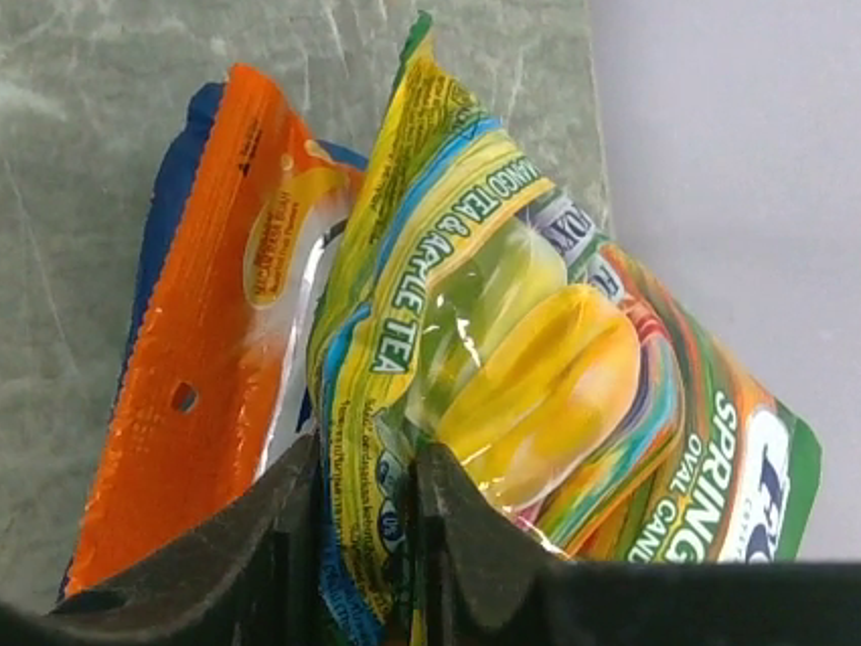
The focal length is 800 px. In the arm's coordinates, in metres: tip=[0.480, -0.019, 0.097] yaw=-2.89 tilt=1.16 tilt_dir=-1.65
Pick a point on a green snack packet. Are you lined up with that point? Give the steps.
Green snack packet: at (552, 369)
Spot straight below the gripper: (191, 463)
Offset right in the image ≈ 0.021 m
Offset up in the image ≈ 0.015 m
Image right, in the arm's axes = (cos(yaw), sin(yaw)) = (cos(-2.89), sin(-2.89)) = (-0.969, -0.249)
Image up, in the arm's axes = (-sin(yaw), cos(yaw)) = (0.249, -0.969)
Move = offset right * image right + offset up * image up = 0.021 * (-0.969, -0.249) + 0.015 * (0.249, -0.969) = (-0.017, -0.020) m
New position = tip + move = (0.480, -0.019) + (-0.017, -0.020) = (0.463, -0.039) m
Length of the move = sqrt((-0.017)^2 + (-0.020)^2) = 0.026 m
Lined up (within 0.02 m)? 0.026 >= 0.02, so no
